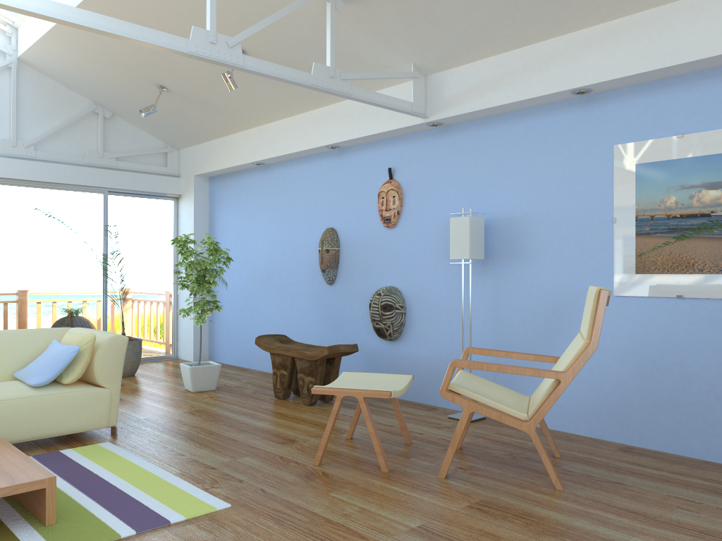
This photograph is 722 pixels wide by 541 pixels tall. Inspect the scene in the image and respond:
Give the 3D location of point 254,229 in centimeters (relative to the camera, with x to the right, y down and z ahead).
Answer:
(-115, -44, 679)

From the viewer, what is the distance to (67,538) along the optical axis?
2.43m

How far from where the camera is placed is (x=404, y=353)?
5.18m

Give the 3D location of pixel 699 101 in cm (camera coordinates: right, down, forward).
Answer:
(192, -96, 354)

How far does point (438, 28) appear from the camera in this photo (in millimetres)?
4201

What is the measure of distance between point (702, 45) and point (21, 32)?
6140mm

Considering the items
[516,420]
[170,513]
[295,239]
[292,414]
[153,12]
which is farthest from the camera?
[295,239]

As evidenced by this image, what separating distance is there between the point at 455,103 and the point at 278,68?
4.62 ft

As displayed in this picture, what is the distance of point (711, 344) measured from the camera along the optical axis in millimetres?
3488

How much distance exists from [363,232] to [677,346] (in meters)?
2.76

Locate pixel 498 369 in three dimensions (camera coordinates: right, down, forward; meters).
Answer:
(0.68, 0.49, 3.11)

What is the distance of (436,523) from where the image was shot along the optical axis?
8.59ft

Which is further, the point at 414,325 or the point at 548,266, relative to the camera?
the point at 414,325

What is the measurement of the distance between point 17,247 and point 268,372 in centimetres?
287

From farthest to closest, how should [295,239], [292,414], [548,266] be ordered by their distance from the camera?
1. [295,239]
2. [292,414]
3. [548,266]

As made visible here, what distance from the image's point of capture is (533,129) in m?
4.31

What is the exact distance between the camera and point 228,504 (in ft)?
9.17

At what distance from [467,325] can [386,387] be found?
52.3 inches

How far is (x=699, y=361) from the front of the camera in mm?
3535

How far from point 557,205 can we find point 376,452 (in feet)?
6.77

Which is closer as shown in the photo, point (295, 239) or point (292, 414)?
point (292, 414)

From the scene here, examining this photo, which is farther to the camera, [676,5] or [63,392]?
[63,392]

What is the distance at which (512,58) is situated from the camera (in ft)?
13.8
